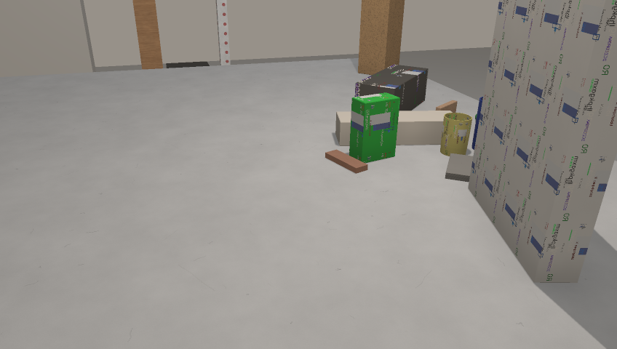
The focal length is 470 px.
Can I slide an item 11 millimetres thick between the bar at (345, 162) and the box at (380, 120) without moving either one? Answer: No
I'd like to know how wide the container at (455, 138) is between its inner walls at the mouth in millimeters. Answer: 36 millimetres
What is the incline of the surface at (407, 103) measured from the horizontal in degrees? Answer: 90 deg
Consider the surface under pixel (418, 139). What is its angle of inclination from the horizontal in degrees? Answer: 90 deg
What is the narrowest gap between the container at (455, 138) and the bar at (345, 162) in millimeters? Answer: 127 millimetres
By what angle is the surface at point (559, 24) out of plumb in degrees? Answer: 0 deg
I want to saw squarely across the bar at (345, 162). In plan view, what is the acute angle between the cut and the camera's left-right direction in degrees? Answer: 36 deg
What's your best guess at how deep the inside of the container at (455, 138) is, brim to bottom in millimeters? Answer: 46 millimetres
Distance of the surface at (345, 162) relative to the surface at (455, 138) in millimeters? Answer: 160 millimetres
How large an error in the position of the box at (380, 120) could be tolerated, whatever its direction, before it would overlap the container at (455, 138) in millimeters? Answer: 70 millimetres
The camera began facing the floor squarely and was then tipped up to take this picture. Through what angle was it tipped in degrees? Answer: 65 deg
